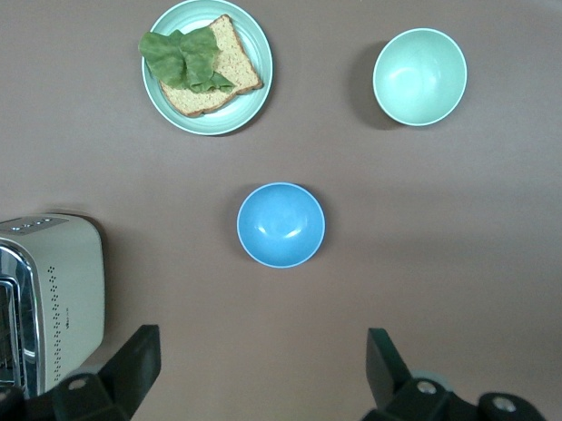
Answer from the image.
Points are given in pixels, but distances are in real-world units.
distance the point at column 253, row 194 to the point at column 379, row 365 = 440mm
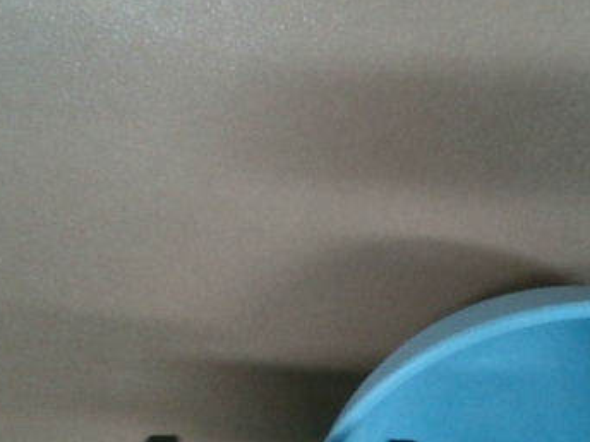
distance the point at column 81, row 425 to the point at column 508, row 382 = 134mm
